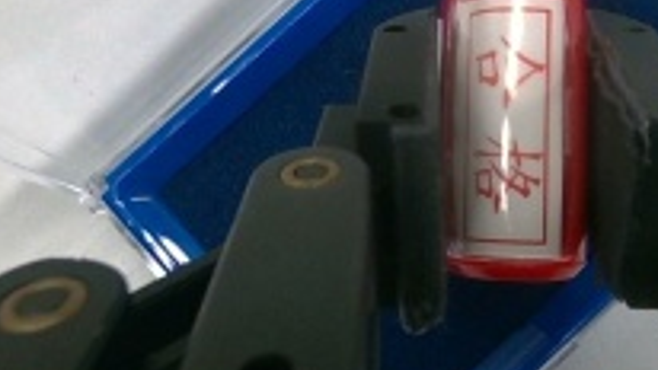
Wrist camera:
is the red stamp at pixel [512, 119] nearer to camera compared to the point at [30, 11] yes
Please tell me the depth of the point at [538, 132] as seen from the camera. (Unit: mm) Looks like 97 millimetres.
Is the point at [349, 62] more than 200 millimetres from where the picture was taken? no
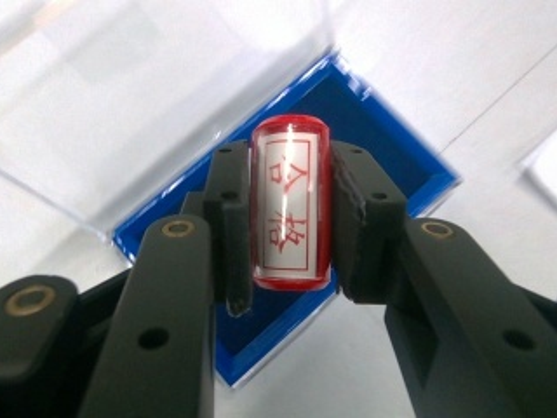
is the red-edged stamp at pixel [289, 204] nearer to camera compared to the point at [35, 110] yes
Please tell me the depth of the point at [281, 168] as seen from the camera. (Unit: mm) Looks like 102 millimetres.
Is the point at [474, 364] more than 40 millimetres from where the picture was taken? yes
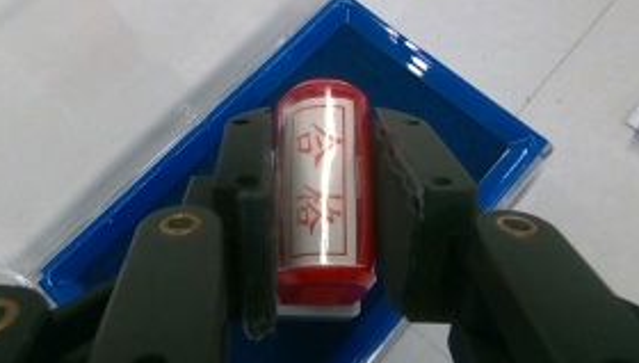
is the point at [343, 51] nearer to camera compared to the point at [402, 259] no
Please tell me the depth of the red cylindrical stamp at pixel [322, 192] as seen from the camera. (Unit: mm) Looks like 102 millimetres.
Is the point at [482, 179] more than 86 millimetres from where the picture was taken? yes
